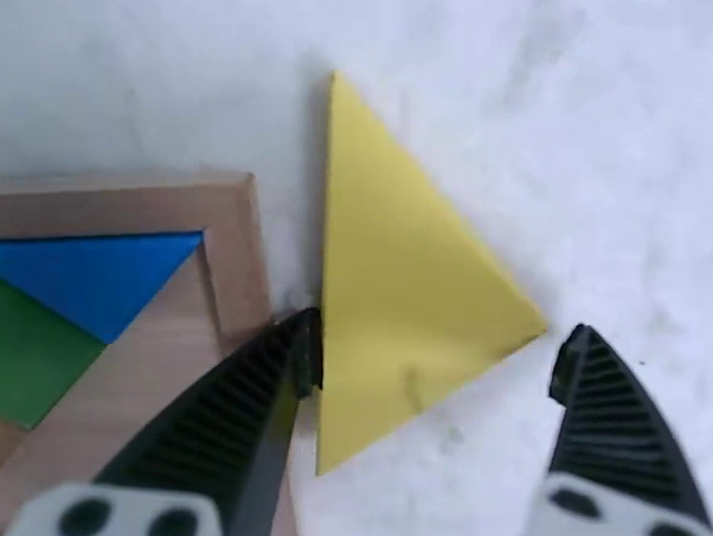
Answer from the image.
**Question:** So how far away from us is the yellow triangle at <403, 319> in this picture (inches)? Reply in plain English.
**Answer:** The distance between the lens and the yellow triangle at <403, 319> is 5.0 inches.

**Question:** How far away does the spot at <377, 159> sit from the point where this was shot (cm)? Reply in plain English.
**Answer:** The range from the camera to the spot at <377, 159> is 11.0 centimetres.

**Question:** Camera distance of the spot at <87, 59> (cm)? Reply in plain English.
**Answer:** The depth of the spot at <87, 59> is 10.6 centimetres.

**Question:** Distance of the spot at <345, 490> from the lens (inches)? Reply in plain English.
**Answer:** The spot at <345, 490> has a depth from the camera of 6.5 inches.

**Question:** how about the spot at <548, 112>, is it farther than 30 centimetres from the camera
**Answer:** No.

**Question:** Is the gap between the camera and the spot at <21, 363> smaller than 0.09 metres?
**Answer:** No.

